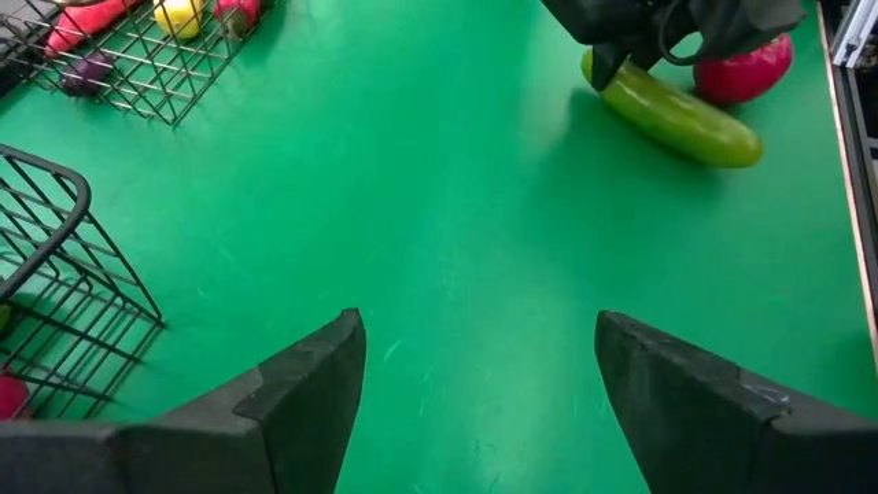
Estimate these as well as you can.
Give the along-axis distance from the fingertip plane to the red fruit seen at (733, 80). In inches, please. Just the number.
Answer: 11.3
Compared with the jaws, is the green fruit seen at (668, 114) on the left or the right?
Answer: right
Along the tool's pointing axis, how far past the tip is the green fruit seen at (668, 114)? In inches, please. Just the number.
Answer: 10.6
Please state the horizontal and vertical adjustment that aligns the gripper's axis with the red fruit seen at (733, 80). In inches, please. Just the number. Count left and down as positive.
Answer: (-8.8, -2.5)
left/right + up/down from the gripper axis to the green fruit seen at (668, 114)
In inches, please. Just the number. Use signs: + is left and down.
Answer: (-6.6, -1.5)
